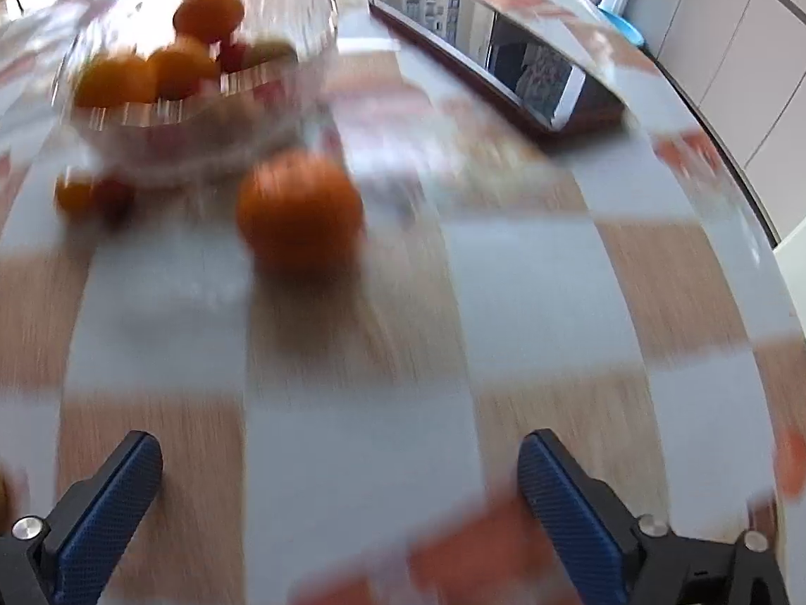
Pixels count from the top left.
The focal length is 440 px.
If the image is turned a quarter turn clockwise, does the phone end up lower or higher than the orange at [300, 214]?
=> lower
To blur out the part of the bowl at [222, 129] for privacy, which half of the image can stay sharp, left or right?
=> right
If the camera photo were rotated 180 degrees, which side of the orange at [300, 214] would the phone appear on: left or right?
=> left
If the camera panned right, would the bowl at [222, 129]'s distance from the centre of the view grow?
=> yes
